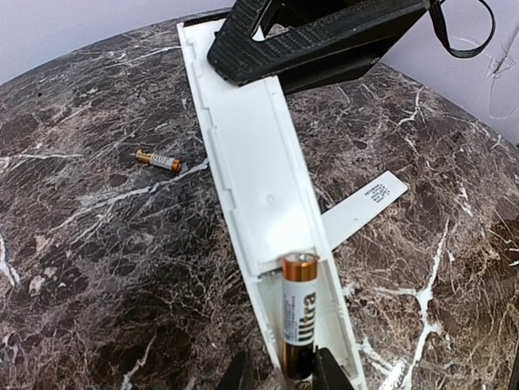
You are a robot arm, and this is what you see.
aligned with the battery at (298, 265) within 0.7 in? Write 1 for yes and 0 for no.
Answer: 0
